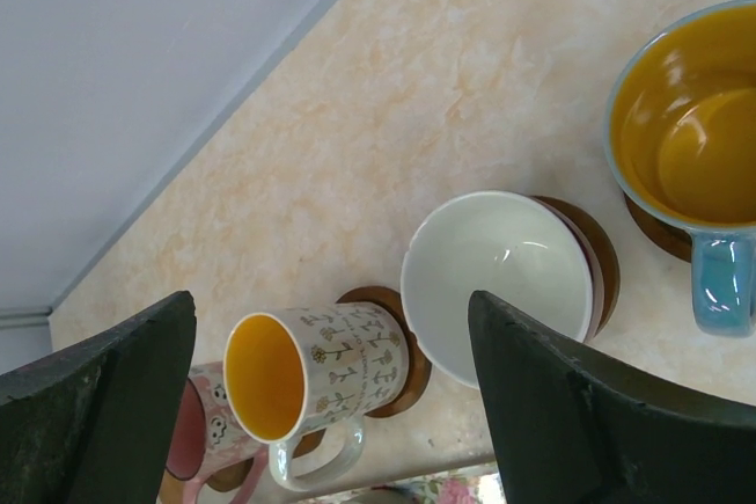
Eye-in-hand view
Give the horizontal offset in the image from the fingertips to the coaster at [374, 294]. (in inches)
right: 1.2
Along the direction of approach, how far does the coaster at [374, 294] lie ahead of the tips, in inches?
6.1
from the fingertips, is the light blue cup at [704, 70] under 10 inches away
yep
